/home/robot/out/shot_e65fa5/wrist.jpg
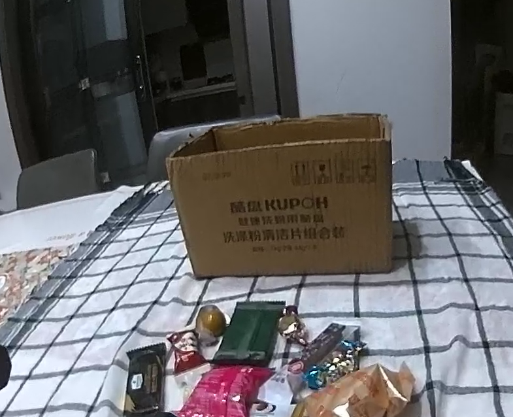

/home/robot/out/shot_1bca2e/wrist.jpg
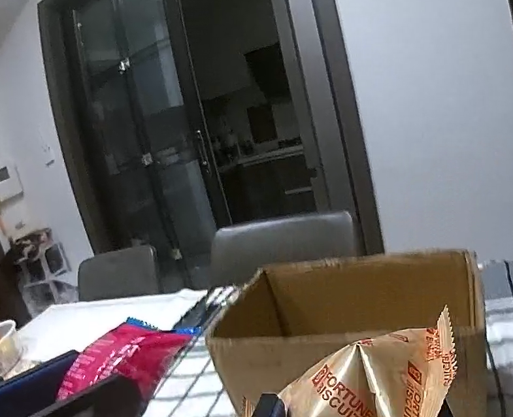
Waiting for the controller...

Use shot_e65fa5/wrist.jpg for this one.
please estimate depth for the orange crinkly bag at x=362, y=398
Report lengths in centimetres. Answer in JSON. {"answer_cm": 22.6}
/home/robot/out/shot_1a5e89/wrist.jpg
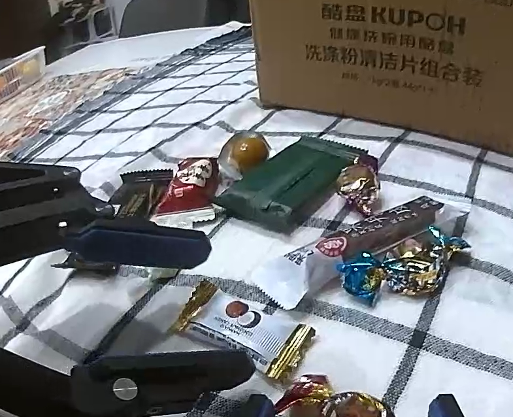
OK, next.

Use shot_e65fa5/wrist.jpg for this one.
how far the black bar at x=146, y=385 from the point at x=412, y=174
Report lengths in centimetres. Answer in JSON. {"answer_cm": 59.5}
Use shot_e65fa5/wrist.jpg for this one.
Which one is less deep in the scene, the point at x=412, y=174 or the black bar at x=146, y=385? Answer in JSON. {"answer": "black bar at x=146, y=385"}
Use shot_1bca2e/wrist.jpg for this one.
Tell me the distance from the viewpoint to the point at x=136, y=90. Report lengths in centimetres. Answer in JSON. {"answer_cm": 189.7}
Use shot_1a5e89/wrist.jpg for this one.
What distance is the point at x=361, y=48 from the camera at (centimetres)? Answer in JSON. {"answer_cm": 27.0}
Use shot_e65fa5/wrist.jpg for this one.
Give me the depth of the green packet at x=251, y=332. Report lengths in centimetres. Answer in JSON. {"answer_cm": 35.1}
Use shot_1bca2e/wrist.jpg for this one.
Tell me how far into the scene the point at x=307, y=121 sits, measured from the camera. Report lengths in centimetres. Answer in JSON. {"answer_cm": 174.9}
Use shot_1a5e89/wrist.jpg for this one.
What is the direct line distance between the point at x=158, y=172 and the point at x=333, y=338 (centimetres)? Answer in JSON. {"answer_cm": 17.2}
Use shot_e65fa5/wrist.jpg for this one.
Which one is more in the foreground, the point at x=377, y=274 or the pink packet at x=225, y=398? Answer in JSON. {"answer": "pink packet at x=225, y=398"}
